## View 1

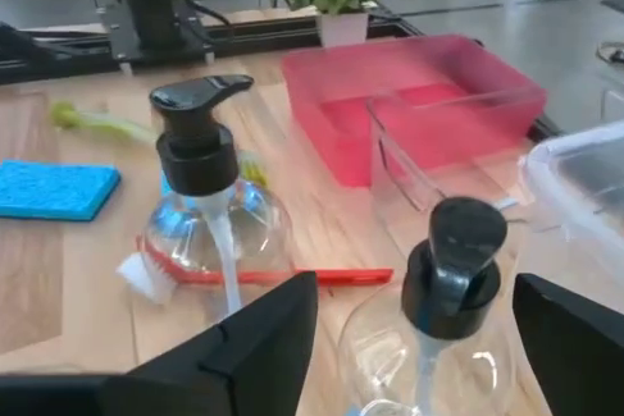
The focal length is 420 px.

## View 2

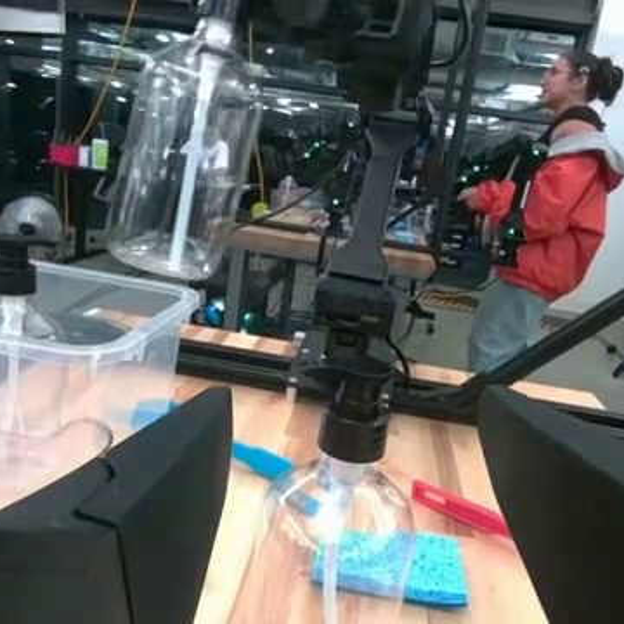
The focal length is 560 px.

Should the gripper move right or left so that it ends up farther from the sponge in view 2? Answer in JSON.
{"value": "left"}

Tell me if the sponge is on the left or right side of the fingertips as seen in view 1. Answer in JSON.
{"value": "left"}

